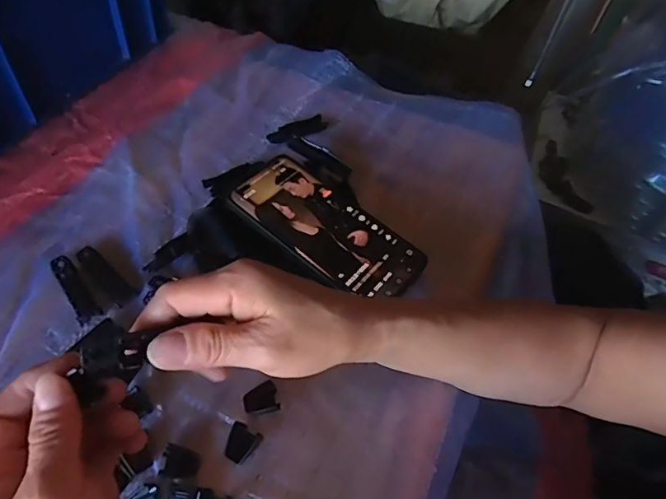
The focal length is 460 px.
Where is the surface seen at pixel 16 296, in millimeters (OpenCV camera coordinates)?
(-242, 36, 339)

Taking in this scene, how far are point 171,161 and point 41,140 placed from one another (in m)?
0.14

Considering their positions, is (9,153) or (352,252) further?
(9,153)

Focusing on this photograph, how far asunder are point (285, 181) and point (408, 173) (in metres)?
0.14

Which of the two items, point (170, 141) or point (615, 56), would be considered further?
point (615, 56)

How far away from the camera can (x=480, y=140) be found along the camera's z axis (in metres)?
0.50

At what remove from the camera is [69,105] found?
48.0 cm

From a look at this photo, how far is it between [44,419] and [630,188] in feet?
2.89

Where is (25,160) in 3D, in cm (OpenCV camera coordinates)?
(-29.4, -8.5, 42.8)

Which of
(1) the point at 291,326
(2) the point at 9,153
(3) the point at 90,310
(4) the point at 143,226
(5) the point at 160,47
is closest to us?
(1) the point at 291,326

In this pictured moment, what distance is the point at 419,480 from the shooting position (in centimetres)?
28.7

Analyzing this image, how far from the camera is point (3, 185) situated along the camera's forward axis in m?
0.40

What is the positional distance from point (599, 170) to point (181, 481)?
837 millimetres

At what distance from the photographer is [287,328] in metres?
0.22

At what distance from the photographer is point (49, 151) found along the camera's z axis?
1.444 feet

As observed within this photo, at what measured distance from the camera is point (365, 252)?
0.38 m

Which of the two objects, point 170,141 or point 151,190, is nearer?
point 151,190

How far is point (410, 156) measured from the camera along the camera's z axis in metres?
0.49

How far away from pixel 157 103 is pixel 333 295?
0.36 metres

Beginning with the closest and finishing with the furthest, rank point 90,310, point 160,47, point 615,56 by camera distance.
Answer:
point 90,310 < point 160,47 < point 615,56

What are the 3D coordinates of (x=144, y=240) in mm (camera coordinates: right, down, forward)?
(-158, -8, 378)

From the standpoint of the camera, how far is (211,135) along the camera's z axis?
474mm

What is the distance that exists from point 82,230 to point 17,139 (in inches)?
5.59
